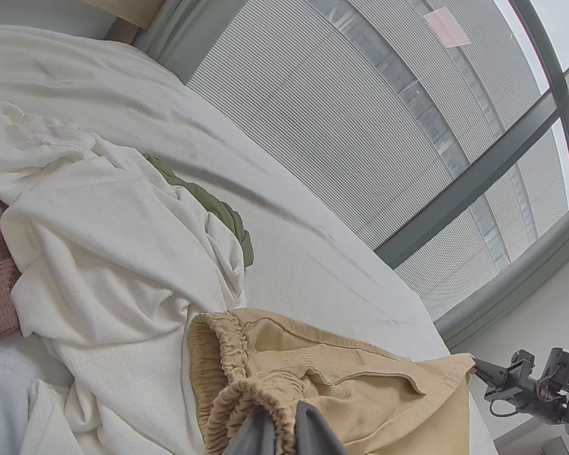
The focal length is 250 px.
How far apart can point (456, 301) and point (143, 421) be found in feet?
6.42

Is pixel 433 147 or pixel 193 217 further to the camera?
pixel 433 147

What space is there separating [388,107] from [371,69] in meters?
0.19

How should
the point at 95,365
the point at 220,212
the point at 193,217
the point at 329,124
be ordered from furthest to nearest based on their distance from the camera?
1. the point at 329,124
2. the point at 220,212
3. the point at 193,217
4. the point at 95,365

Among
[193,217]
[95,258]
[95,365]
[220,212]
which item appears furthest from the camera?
[220,212]

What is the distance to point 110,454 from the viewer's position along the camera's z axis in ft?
0.19

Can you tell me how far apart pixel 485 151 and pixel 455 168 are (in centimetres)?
22.9

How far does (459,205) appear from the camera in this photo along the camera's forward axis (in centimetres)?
121.3

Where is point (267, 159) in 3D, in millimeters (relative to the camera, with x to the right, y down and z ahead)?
(-58, -241, 886)

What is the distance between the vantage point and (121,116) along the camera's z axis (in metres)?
0.32

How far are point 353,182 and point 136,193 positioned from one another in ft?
3.98

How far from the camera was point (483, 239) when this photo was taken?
1405mm

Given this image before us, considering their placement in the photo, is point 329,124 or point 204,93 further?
point 329,124

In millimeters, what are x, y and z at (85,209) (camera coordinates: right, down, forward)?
(-107, -14, 116)

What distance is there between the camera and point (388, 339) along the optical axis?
1.507 ft

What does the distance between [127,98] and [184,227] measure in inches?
13.78

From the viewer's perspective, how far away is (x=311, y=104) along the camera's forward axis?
43.03 inches

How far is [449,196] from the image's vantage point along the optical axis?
1281 mm

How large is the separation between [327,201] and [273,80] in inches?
24.51

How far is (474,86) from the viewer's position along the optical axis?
3.289 ft

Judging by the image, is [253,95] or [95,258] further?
[253,95]

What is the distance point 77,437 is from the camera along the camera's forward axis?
0.06 meters

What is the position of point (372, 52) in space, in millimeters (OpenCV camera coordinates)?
(387, -794, 1003)
